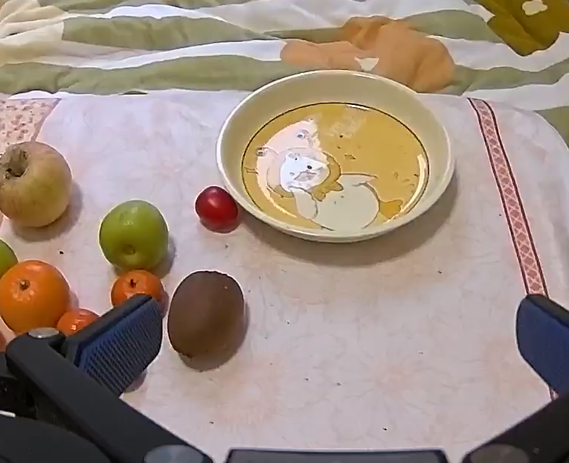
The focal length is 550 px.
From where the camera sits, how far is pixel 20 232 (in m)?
0.46

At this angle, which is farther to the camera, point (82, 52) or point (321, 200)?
point (82, 52)

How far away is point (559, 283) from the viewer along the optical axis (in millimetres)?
397

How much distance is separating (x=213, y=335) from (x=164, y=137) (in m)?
0.23

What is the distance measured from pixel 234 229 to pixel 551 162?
0.945ft

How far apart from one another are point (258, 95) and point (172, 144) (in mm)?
94

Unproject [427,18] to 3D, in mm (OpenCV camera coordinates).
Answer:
(248, -372, 901)

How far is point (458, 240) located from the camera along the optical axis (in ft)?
1.42

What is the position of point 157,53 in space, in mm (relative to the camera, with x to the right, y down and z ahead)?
(-226, -304, 918)

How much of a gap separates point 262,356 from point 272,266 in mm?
77

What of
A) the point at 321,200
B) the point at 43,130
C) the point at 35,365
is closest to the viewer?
the point at 35,365

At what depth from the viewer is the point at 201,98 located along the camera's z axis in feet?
1.84

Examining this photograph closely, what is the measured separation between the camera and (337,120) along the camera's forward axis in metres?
0.52

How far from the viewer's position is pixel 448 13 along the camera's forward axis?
2.945 feet

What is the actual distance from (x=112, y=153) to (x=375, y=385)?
324mm

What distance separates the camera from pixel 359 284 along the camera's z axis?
41.3 cm

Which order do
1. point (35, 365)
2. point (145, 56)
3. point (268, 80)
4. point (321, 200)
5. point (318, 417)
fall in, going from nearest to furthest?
point (35, 365) → point (318, 417) → point (321, 200) → point (268, 80) → point (145, 56)

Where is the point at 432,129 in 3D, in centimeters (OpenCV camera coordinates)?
(13.1, -8.9, 47.5)

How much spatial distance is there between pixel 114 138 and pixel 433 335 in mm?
349

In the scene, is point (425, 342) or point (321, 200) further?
point (321, 200)

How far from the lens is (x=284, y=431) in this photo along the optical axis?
34.6 centimetres

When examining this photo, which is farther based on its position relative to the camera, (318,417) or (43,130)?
(43,130)

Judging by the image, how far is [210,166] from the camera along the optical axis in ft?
1.63
